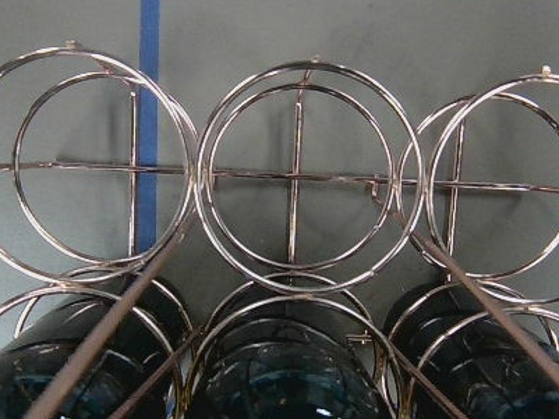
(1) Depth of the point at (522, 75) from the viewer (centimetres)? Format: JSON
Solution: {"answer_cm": 34.8}
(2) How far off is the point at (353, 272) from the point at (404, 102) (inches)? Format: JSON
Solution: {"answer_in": 3.8}
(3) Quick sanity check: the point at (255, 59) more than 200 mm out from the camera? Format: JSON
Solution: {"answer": true}
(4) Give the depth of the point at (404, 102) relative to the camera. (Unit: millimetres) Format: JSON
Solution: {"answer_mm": 348}
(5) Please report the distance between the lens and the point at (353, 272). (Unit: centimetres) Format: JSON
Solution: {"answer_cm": 35.3}
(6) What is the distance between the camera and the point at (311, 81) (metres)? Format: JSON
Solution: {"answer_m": 0.346}
